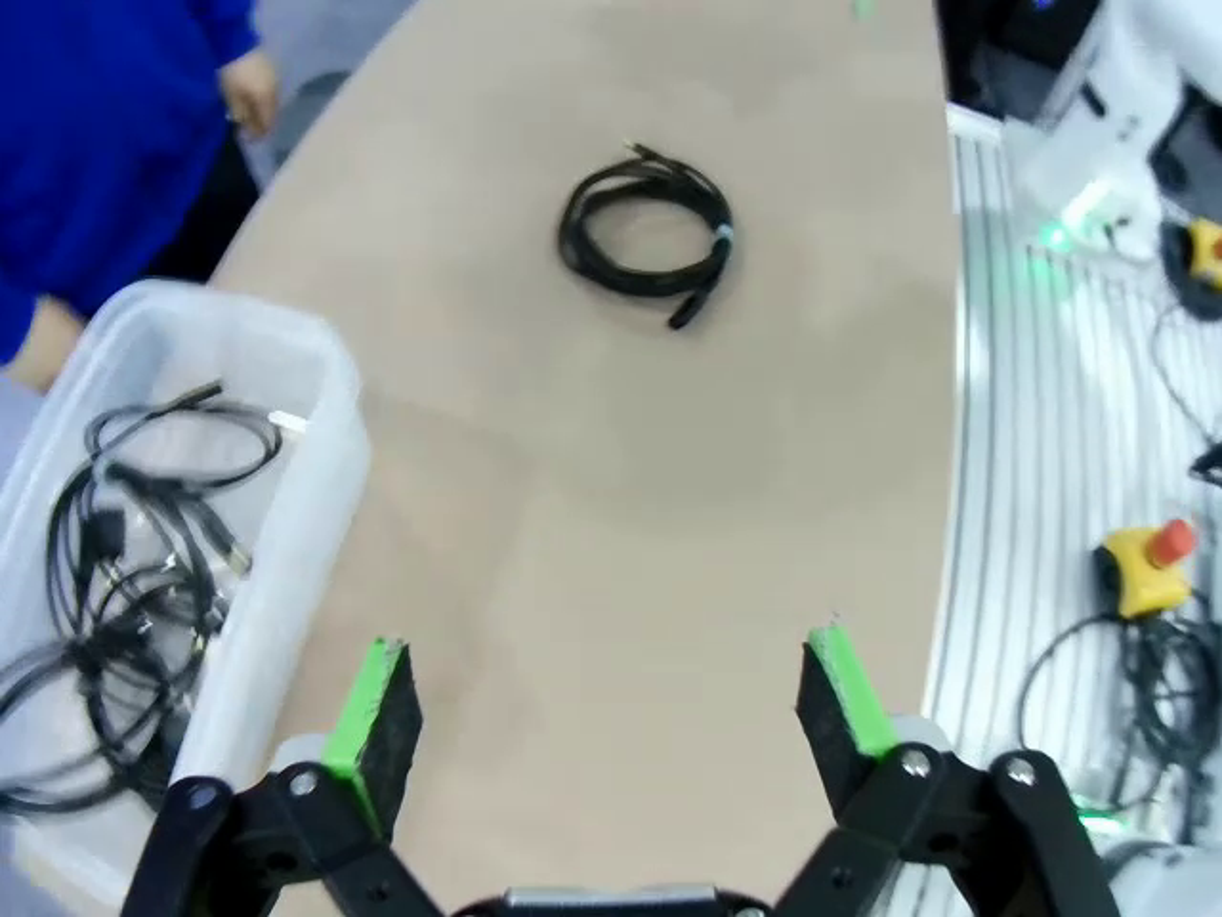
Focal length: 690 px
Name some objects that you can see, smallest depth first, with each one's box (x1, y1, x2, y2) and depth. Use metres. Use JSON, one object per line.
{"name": "coiled black cable", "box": [0, 382, 283, 816], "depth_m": 0.374}
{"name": "white plastic bin", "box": [0, 281, 370, 913], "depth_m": 0.385}
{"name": "coiled black cable", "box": [1016, 592, 1222, 844], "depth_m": 0.509}
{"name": "coiled black cable", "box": [558, 143, 733, 331], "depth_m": 0.528}

